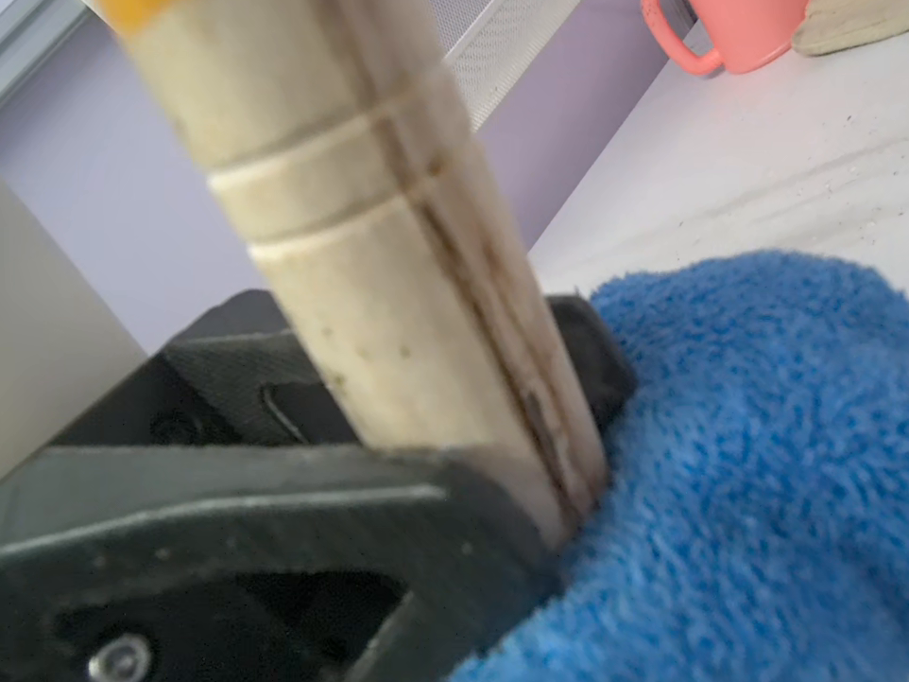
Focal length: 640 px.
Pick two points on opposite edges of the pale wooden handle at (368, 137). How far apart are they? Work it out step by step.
Real size ≈ 2.1 cm
Endpoints: (229, 220), (455, 87)
Size in the image = √((455 - 229)² + (220 - 87)²) = 262 px
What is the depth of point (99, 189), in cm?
50.2
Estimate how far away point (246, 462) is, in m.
0.070
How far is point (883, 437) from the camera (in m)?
0.061
